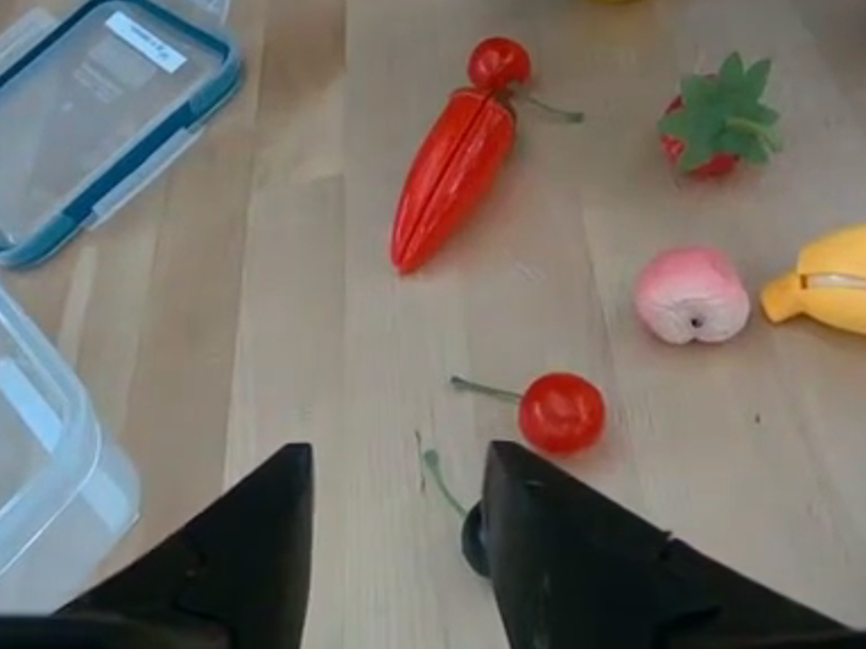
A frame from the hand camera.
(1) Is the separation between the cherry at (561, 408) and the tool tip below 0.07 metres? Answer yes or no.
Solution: No
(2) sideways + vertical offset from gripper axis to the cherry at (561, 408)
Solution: Right 0.056 metres / down 0.035 metres
